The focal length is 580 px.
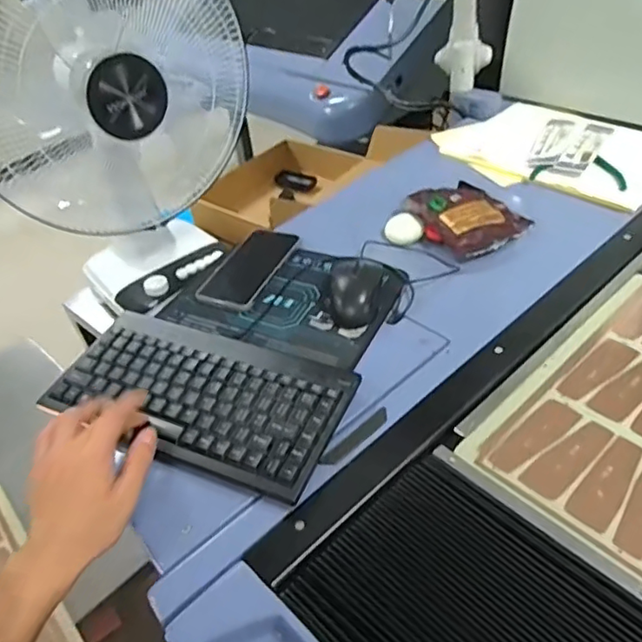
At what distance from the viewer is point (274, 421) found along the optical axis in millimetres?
534

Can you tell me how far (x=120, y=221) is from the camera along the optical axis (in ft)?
3.812

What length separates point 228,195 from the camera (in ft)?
4.935

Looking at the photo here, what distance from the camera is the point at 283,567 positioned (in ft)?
1.480

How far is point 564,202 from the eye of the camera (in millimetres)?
831

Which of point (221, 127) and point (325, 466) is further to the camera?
point (221, 127)

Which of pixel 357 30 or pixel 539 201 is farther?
pixel 357 30

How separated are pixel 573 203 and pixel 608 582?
1.813 feet

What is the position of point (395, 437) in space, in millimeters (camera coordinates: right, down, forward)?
(69, 108, 541)

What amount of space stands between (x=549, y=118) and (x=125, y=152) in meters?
0.770

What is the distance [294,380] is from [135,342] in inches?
7.49

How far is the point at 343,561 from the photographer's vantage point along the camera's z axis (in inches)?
17.78

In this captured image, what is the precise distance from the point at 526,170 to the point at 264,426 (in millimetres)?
598

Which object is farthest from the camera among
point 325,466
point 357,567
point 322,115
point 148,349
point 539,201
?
point 322,115

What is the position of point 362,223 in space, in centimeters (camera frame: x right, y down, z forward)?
(6.0, -14.0, 85.0)

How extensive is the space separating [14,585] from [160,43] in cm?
89.4

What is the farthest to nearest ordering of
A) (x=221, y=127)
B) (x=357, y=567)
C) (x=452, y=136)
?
(x=221, y=127)
(x=452, y=136)
(x=357, y=567)

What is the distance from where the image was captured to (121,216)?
45.50 inches

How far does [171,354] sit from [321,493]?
22.4 cm

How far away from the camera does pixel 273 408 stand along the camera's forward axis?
0.545 metres

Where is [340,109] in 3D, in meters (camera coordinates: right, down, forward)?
(0.056, -0.631, 1.762)

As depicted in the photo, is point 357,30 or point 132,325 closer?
point 132,325

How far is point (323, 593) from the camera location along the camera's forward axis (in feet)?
1.432
